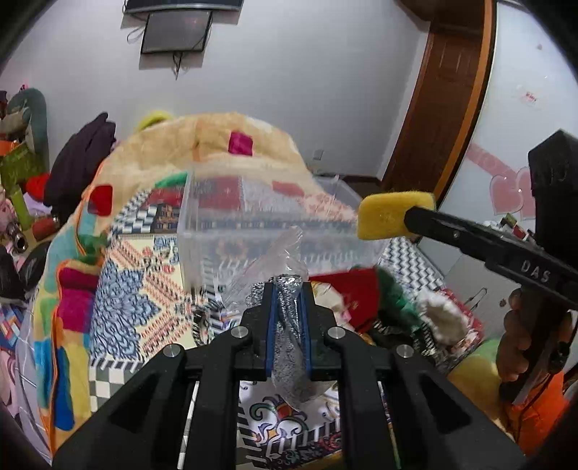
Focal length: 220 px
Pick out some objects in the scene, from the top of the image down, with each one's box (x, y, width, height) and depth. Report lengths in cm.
1. clear plastic box: [177, 173, 210, 118], 18.4 cm
2. dark green cloth: [375, 266, 47, 67], 17.7 cm
3. red cloth: [310, 268, 70, 65], 17.8 cm
4. white cloth: [416, 288, 53, 58], 21.3 cm

